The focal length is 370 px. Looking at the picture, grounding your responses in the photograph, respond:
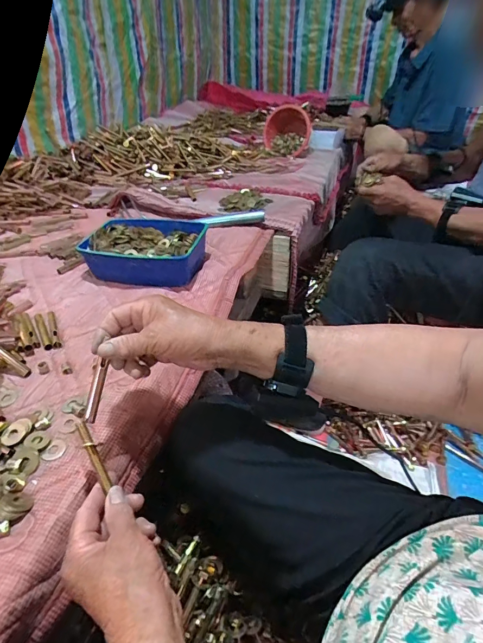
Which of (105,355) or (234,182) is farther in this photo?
(234,182)

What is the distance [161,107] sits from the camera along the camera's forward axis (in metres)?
1.849

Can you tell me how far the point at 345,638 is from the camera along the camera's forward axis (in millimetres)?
287

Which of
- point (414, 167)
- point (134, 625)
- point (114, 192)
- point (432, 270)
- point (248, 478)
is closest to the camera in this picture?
point (134, 625)

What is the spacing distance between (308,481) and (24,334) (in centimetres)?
42.4

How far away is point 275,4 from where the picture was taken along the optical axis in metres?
1.814

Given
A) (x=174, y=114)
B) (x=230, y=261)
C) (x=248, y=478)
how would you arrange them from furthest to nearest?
(x=174, y=114) > (x=230, y=261) > (x=248, y=478)

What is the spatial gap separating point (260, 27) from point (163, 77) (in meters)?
0.627

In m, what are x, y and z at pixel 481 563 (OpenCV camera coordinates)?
(0.182, 0.183, 0.280)

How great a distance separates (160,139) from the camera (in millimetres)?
1149

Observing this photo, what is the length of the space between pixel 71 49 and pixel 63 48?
0.042 metres

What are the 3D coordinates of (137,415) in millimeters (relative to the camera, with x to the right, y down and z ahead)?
(-123, 111, 436)

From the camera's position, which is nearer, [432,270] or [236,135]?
[432,270]

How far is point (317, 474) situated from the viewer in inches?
15.59

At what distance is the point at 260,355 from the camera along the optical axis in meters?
0.360

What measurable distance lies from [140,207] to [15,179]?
1.193 ft

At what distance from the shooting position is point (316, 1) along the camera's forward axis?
5.633ft

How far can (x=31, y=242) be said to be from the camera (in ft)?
2.549

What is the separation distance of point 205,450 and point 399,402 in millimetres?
210

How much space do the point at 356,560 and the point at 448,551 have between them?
90 mm

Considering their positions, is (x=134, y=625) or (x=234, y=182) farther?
(x=234, y=182)

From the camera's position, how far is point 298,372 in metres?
0.363

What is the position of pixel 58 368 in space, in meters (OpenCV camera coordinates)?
(-0.239, 0.061, 0.482)
